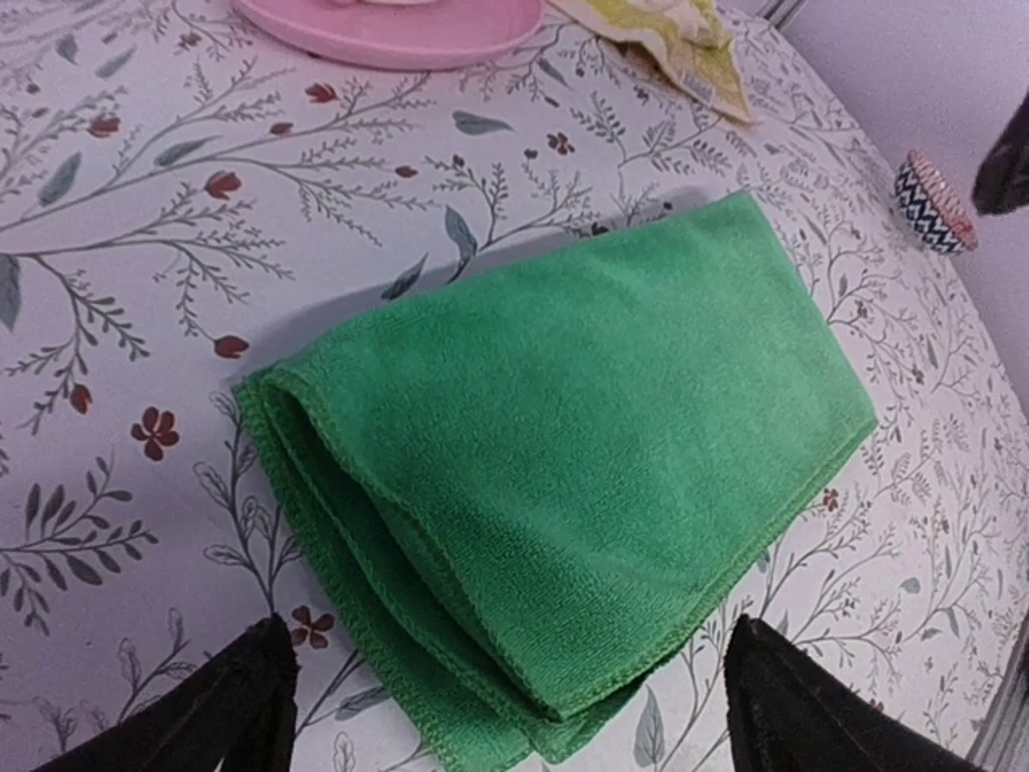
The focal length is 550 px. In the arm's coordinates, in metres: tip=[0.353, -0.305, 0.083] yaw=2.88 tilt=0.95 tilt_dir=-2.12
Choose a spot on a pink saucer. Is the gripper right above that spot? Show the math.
Pink saucer: at (444, 32)
Going straight down, the gripper lands at: (437, 644)
Offset right in the picture ≈ -0.016 m
Offset up in the picture ≈ 0.306 m
Picture right, in the arm's axes = (cos(yaw), sin(yaw)) = (cos(2.88), sin(2.88)) = (-0.966, 0.259)
Picture up, in the arm's axes = (-sin(yaw), cos(yaw)) = (-0.259, -0.966)
Move = offset right × picture right + offset up × picture up = -0.016 × (-0.966, 0.259) + 0.306 × (-0.259, -0.966) = (-0.064, -0.300) m
New position = tip + move = (0.353, -0.305) + (-0.064, -0.300) = (0.289, -0.605) m
Length of the move = √((-0.064)² + (-0.300)²) = 0.307 m
Lined up (within 0.02 m)? 0.307 ≥ 0.02, so no
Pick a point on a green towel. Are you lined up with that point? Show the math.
Green towel: at (531, 465)
Going straight down, the gripper lands at: (437, 644)
Offset right in the picture ≈ 0.031 m
Offset up in the picture ≈ 0.058 m
Picture right, in the arm's axes = (cos(yaw), sin(yaw)) = (cos(2.88), sin(2.88)) = (-0.966, 0.259)
Picture up, in the arm's axes = (-sin(yaw), cos(yaw)) = (-0.259, -0.966)
Move = offset right × picture right + offset up × picture up = 0.031 × (-0.966, 0.259) + 0.058 × (-0.259, -0.966) = (-0.045, -0.048) m
New position = tip + move = (0.353, -0.305) + (-0.045, -0.048) = (0.308, -0.353) m
Length of the move = √((-0.045)² + (-0.048)²) = 0.066 m
Lined up (within 0.02 m)? 0.066 ≥ 0.02, so no
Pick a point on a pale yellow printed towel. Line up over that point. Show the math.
Pale yellow printed towel: at (684, 36)
Going straight down, the gripper lands at: (437, 644)
Offset right in the picture ≈ 0.169 m
Offset up in the picture ≈ 0.413 m
Picture right, in the arm's axes = (cos(yaw), sin(yaw)) = (cos(2.88), sin(2.88)) = (-0.966, 0.259)
Picture up, in the arm's axes = (-sin(yaw), cos(yaw)) = (-0.259, -0.966)
Move = offset right × picture right + offset up × picture up = 0.169 × (-0.966, 0.259) + 0.413 × (-0.259, -0.966) = (-0.270, -0.355) m
New position = tip + move = (0.353, -0.305) + (-0.270, -0.355) = (0.083, -0.660) m
Length of the move = √((-0.270)² + (-0.355)²) = 0.446 m
Lined up before the move (within 0.02 m)? 0.446 ≥ 0.02, so no
